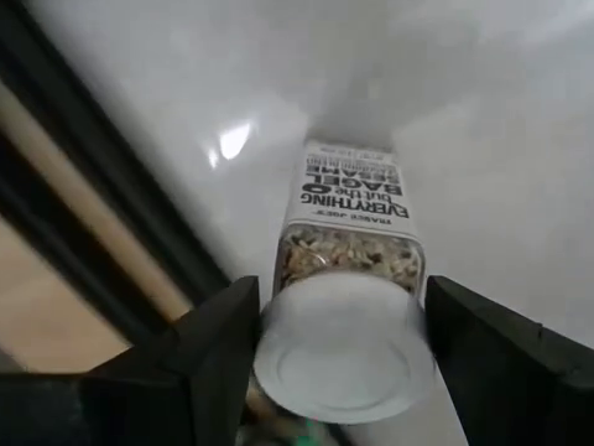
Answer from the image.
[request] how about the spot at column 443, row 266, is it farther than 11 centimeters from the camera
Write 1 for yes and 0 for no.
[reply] 1
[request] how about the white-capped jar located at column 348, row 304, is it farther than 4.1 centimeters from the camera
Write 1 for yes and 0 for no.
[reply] 1
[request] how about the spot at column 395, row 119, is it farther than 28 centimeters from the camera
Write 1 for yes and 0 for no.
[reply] 0
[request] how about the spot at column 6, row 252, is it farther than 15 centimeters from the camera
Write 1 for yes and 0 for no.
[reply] 1
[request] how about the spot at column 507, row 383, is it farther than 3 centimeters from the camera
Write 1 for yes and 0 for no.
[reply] 1
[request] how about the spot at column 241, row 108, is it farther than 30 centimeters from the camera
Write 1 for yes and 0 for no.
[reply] 0
